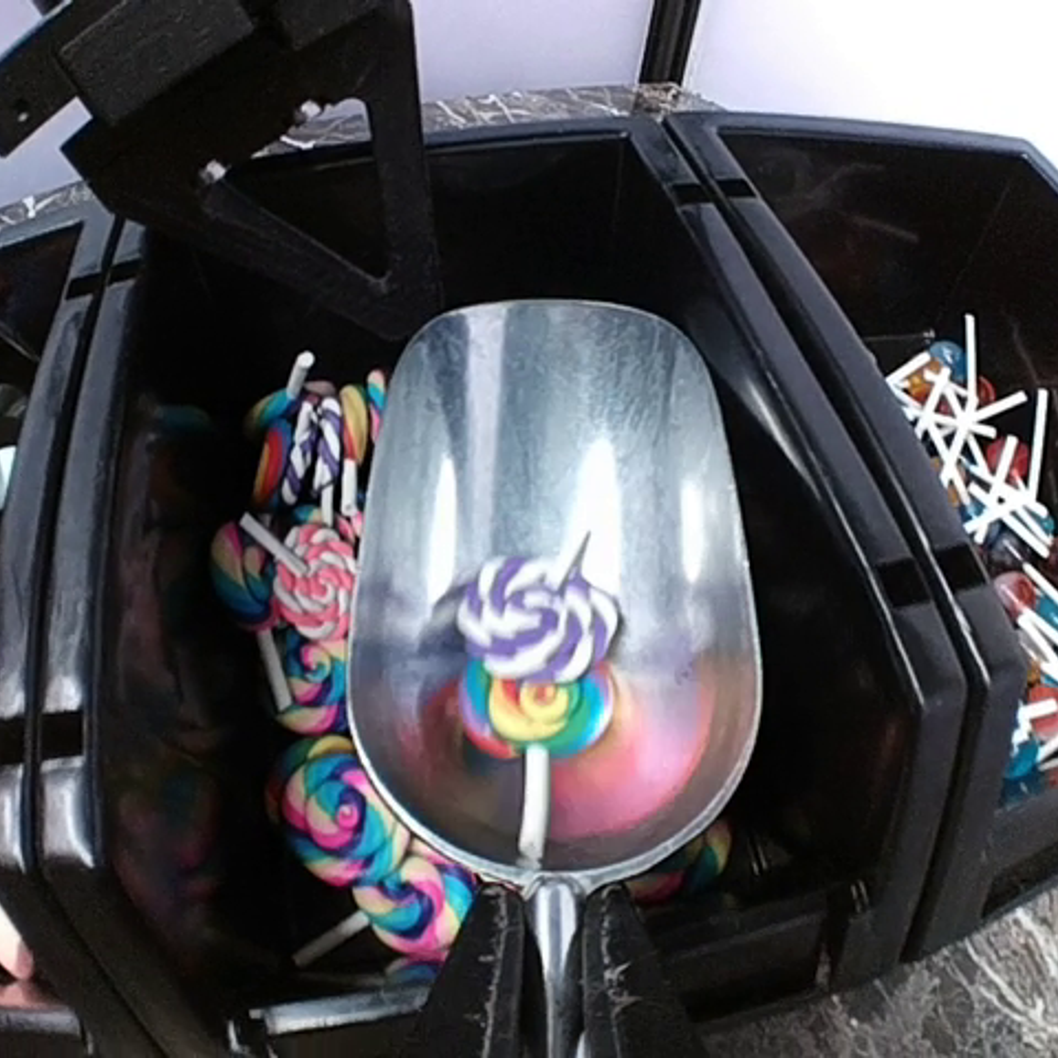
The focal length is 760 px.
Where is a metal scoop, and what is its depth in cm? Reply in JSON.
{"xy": [552, 428], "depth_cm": 13.0}
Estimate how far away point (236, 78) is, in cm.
10.6
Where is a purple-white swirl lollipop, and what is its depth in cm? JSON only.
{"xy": [536, 629], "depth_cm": 11.2}
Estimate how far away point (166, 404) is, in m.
0.126
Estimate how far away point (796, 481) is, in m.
0.109
